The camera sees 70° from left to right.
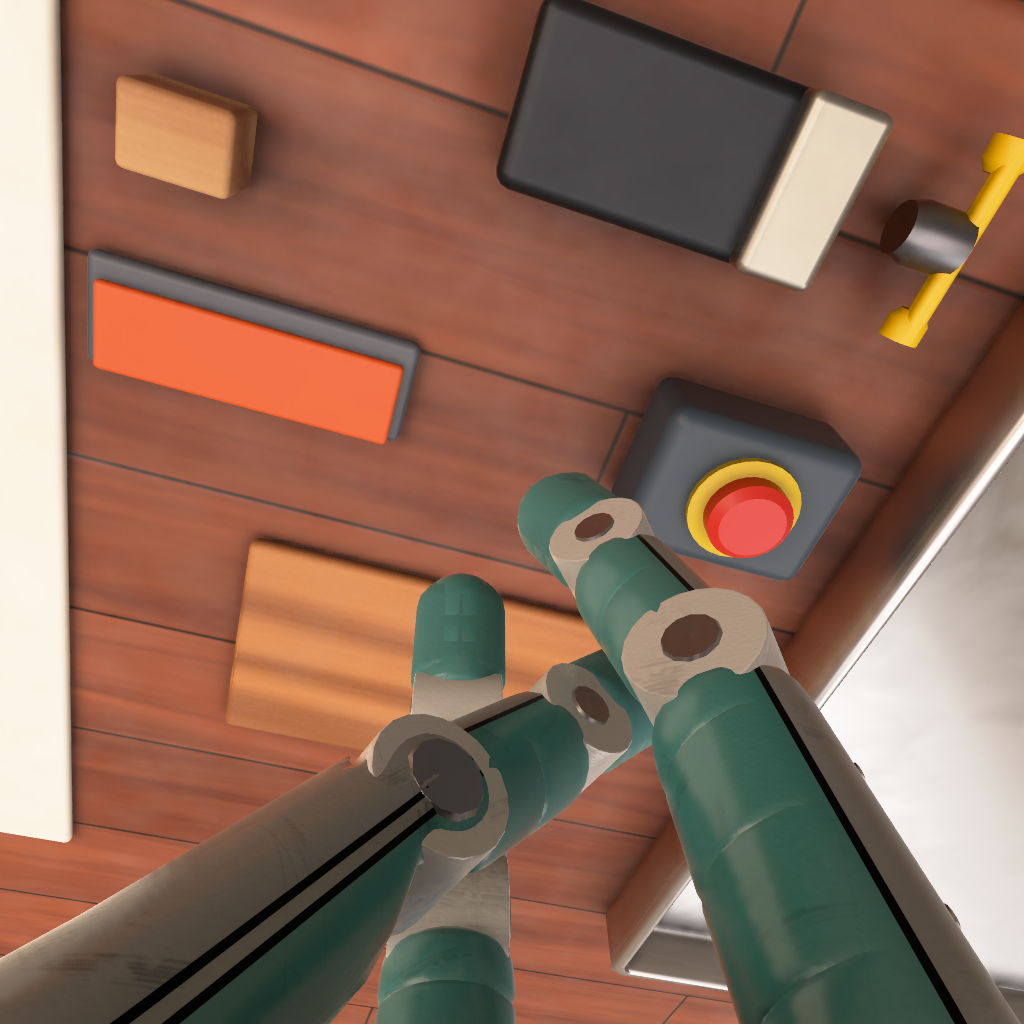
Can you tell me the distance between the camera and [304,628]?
0.397m

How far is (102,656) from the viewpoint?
1.381 ft

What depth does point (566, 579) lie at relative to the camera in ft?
0.381

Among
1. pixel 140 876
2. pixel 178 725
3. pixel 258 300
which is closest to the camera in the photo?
pixel 258 300

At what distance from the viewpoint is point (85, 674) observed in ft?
1.406

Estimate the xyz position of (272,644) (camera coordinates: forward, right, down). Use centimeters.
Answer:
(40.3, -13.3, 7.4)

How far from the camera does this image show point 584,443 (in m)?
0.349

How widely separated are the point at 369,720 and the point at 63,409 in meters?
0.234

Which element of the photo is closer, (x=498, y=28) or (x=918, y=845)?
(x=498, y=28)

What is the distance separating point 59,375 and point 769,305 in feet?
1.031

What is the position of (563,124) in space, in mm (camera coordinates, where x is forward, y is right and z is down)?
(242, 17, -129)

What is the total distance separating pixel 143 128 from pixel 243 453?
14.5 centimetres

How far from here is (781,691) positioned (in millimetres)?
74

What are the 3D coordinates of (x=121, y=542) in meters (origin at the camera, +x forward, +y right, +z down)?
(0.379, -0.204, 0.016)

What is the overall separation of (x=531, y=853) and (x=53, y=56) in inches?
20.41

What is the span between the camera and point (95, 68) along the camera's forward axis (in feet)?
0.876

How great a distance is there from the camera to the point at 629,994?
633mm

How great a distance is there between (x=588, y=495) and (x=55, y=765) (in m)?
0.479

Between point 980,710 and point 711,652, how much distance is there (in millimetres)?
444

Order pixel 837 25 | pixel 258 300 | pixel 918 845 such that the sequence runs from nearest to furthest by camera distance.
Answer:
1. pixel 837 25
2. pixel 258 300
3. pixel 918 845

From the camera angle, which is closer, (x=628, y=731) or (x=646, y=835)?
(x=628, y=731)

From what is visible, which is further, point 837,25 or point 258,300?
point 258,300

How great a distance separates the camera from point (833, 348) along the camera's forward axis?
0.325m
